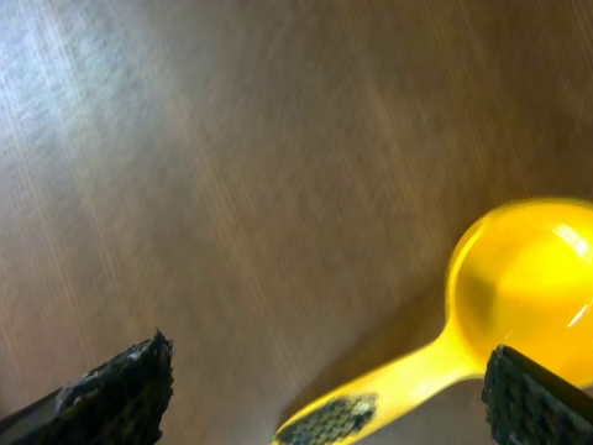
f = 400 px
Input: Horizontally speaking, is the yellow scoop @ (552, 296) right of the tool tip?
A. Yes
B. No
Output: A.
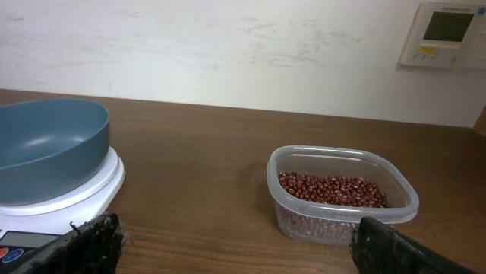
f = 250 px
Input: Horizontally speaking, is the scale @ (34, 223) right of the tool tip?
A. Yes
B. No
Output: B.
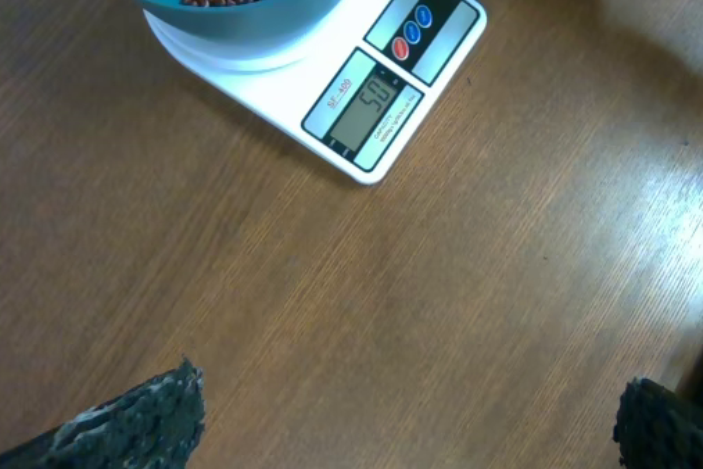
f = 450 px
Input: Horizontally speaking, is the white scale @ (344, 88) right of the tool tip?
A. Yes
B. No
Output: B.
